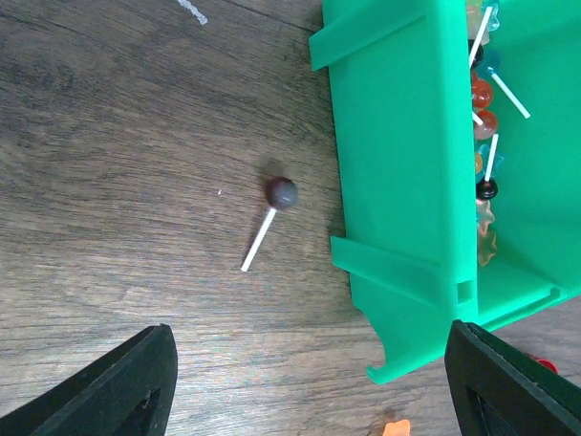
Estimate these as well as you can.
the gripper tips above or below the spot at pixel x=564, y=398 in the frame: Above.
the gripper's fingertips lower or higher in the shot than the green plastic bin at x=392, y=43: Lower.
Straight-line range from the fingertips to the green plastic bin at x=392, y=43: 98 millimetres.
